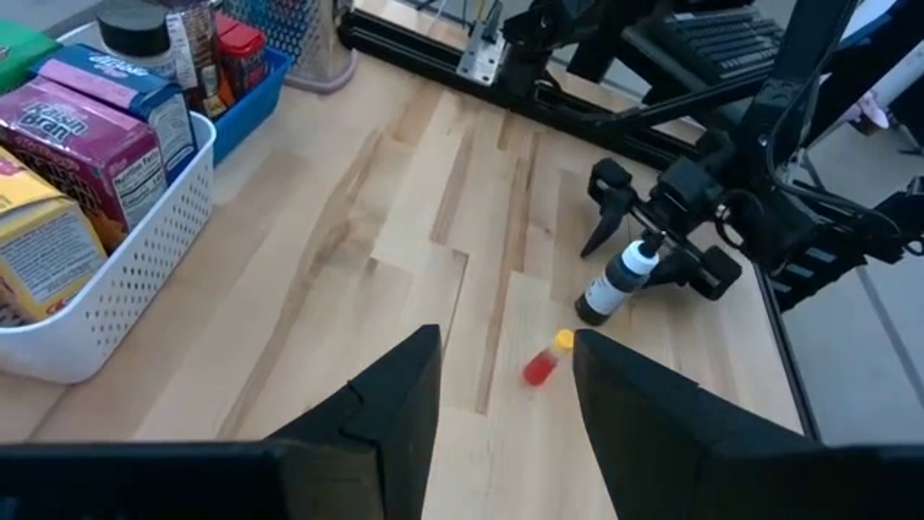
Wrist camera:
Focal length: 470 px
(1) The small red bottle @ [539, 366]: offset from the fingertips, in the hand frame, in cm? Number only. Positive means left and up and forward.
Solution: -4.8, -15.2, +23.2
